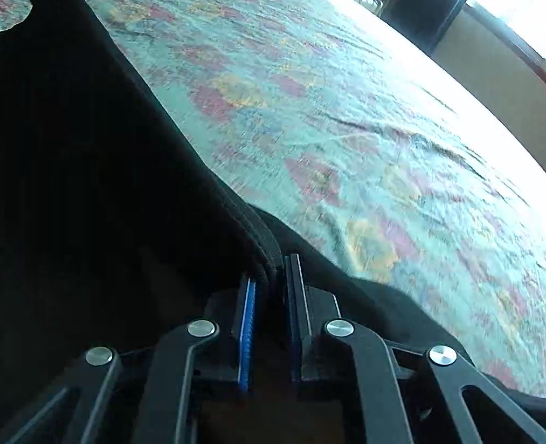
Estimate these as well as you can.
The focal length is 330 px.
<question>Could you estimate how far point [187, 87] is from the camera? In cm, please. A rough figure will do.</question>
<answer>~36 cm.</answer>
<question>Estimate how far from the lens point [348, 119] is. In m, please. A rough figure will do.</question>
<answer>~0.49 m.</answer>
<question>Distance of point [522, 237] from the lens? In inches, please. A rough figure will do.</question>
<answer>~22 in.</answer>
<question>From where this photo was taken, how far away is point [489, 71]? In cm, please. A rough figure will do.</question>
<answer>~221 cm.</answer>
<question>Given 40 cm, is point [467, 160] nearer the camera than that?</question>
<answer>No.</answer>
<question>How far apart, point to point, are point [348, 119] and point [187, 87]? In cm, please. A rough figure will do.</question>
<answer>~26 cm.</answer>
